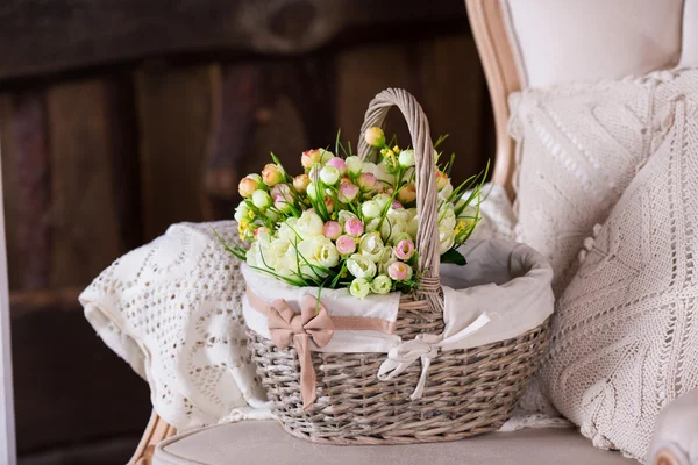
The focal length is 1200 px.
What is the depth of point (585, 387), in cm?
136.3
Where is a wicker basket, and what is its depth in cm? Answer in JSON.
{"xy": [450, 374], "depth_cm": 128.0}
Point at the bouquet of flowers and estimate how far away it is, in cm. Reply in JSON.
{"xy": [350, 217], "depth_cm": 125.5}
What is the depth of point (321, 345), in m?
1.243
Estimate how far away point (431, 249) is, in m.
1.229
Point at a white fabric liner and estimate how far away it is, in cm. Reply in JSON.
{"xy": [463, 294], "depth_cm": 125.3}
